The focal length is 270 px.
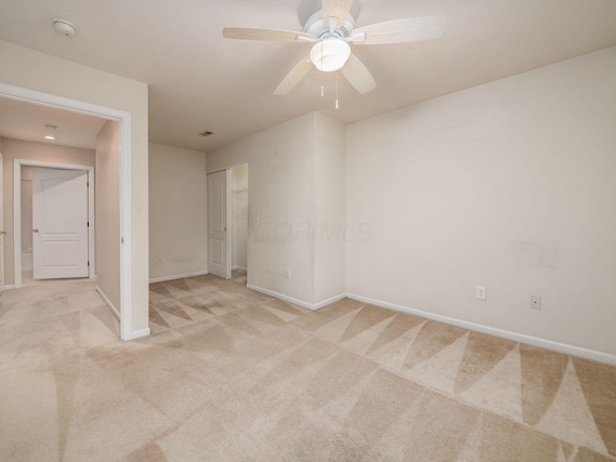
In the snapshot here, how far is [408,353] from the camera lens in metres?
2.34

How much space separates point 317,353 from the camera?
2330 mm

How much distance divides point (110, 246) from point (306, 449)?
3.25 meters

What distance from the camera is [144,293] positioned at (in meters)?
2.62

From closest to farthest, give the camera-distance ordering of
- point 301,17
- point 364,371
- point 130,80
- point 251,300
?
point 301,17 < point 364,371 < point 130,80 < point 251,300

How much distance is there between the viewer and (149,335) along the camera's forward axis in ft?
8.56

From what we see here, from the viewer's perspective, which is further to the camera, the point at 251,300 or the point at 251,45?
the point at 251,300

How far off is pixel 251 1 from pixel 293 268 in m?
2.82

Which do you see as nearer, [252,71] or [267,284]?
[252,71]

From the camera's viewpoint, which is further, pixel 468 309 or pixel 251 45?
pixel 468 309

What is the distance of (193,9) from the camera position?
5.45 feet

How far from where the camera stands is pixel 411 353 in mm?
2342

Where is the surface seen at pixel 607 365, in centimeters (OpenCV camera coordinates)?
(236, 106, 217)

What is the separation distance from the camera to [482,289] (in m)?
2.76

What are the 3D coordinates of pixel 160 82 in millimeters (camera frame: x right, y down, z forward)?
(-1419, -1425, 2559)

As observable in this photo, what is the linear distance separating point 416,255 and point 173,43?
3099 mm

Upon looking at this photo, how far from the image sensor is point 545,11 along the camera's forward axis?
1.73m

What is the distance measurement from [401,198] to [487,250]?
3.49 feet

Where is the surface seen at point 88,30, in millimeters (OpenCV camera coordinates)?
(-1526, -1388, 1836)

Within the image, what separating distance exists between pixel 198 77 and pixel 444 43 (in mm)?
2084

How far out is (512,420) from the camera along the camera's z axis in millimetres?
1591

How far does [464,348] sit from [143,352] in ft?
9.26

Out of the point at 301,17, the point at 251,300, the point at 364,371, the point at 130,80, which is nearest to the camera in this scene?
the point at 301,17
